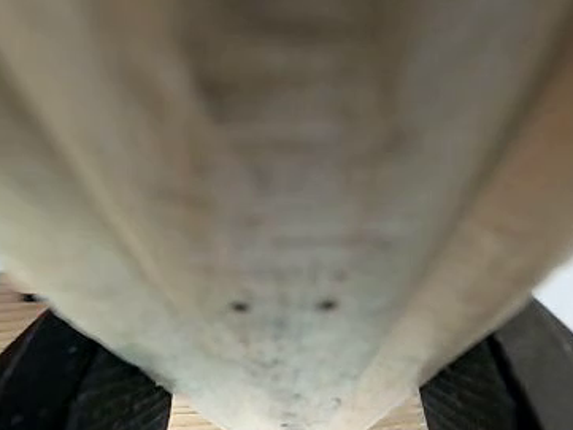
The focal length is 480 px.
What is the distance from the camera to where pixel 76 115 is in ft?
0.120

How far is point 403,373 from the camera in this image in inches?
2.75

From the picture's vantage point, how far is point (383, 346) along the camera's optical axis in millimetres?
62

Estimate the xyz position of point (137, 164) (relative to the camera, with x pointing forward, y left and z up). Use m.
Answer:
(0.040, 0.012, 0.004)

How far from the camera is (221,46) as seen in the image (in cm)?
3.3

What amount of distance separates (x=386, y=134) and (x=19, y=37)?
2.7cm

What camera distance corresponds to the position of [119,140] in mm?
38

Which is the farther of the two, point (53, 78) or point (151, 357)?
point (151, 357)

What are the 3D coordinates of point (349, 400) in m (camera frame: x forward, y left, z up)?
(0.075, -0.010, -0.028)

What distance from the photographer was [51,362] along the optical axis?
61 mm

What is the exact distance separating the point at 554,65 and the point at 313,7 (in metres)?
0.018

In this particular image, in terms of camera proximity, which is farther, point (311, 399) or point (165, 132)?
point (311, 399)

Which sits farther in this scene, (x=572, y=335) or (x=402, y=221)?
(x=572, y=335)

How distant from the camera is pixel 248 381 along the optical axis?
0.225ft

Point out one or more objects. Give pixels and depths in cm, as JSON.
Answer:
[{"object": "leg", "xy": [265, 103], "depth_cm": 3.5}]

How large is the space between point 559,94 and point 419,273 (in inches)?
0.86

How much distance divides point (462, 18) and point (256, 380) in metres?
0.054

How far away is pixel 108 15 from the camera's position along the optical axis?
0.103 feet
